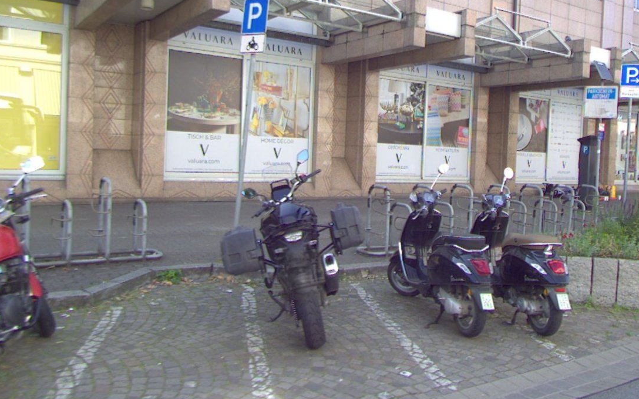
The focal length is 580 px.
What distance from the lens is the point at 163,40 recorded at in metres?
11.7

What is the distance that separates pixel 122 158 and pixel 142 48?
2.17m

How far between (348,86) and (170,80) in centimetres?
467

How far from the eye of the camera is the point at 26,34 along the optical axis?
1099 cm

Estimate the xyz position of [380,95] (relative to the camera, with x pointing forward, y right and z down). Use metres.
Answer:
(14.92, 1.60, -2.62)

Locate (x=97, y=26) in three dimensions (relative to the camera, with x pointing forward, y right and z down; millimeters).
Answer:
(11593, -4434, -3340)

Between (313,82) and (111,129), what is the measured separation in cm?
459

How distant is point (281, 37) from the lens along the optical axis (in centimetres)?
1315

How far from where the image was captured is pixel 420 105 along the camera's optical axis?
615 inches

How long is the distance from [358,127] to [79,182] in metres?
6.59

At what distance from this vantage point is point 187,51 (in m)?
12.1

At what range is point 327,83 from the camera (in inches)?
537

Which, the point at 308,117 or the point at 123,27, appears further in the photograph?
the point at 308,117

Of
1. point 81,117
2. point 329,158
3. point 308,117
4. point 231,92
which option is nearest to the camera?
point 81,117

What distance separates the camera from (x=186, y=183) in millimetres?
12131

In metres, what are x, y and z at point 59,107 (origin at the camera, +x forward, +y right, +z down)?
(10.86, -4.82, -1.65)

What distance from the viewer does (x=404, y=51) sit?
12971 millimetres

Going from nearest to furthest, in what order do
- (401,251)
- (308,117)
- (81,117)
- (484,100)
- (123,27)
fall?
(401,251) → (81,117) → (123,27) → (308,117) → (484,100)

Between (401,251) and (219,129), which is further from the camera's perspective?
(219,129)

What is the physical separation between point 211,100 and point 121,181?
8.30 feet

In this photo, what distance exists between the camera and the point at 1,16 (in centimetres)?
1020

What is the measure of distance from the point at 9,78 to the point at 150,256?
6221 millimetres

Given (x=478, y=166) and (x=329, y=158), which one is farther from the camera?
(x=478, y=166)
